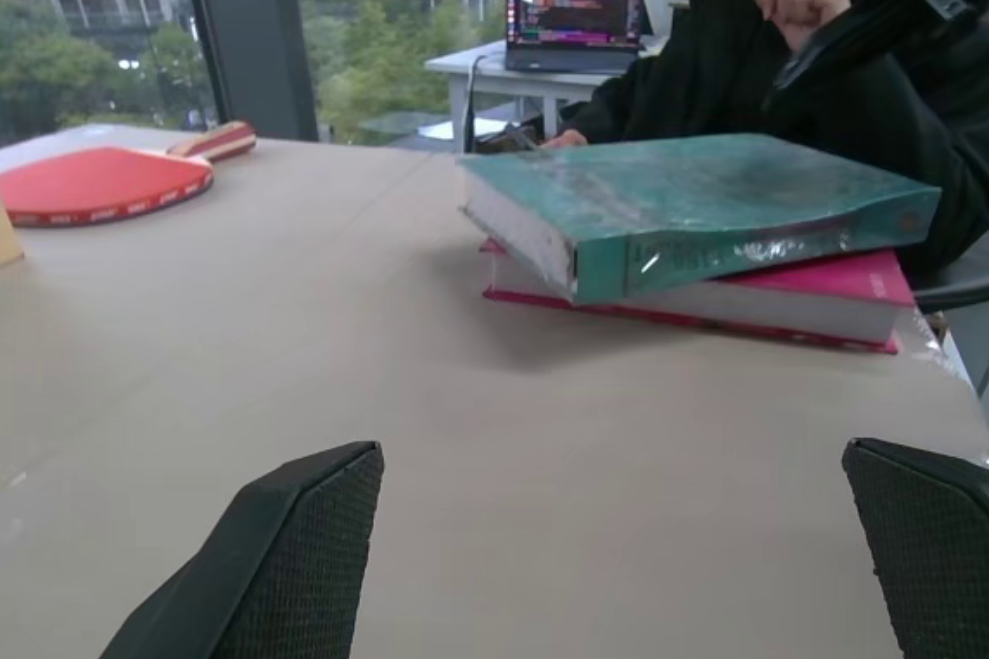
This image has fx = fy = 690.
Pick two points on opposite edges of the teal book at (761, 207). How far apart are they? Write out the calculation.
True span ≈ 24.0 cm
Edge pixels: (490, 234), (938, 191)
Apparent span = √((938 − 490)² + (234 − 191)²) = 450 px
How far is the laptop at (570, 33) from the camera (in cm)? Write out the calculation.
True span ≈ 25.3 cm
Edge pixels: (507, 33), (640, 33)
Apparent span = 640 − 507 = 133 px
Distance = focal length × true span / apparent span = 690 × 25.3 / 133 = 131.3 cm
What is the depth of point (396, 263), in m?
0.41
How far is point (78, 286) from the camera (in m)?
0.38
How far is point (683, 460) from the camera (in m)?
0.26
